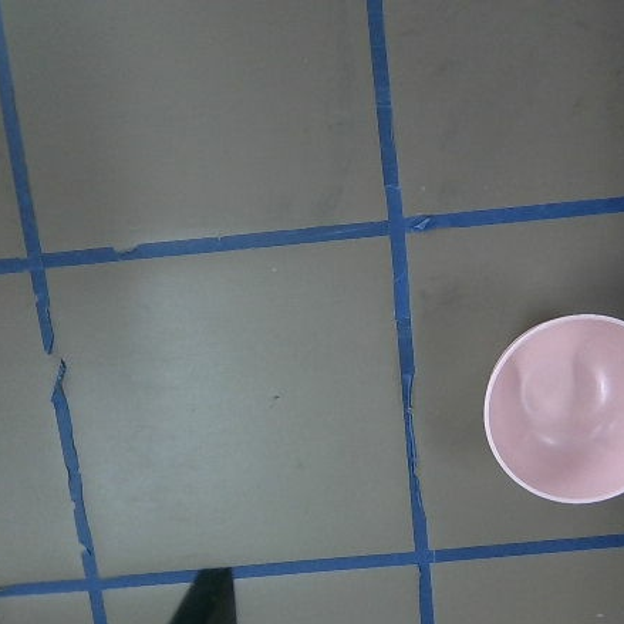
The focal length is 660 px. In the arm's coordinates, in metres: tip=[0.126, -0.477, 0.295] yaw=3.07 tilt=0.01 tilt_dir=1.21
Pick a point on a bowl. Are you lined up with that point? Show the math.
Bowl: at (583, 390)
Spot straight below the gripper: (404, 377)
Gap right in the picture ~ 0.122 m
Gap up in the picture ~ -0.011 m
Picture right, in the arm's axes = (cos(yaw), sin(yaw)) = (cos(3.07), sin(3.07)) = (-0.997, 0.072)
Picture up, in the arm's axes = (-sin(yaw), cos(yaw)) = (-0.072, -0.997)
Move = gap right * picture right + gap up * picture up = 0.122 * (-0.997, 0.072) + (-0.011) * (-0.072, -0.997) = (-0.121, 0.020) m
Target = tip + move = (0.126, -0.477) + (-0.121, 0.020) = (0.005, -0.457) m
Distance to move = sqrt((-0.121)**2 + 0.020**2) = 0.123 m
Lined up (within 0.02 m)? 0.123 >= 0.02, so no
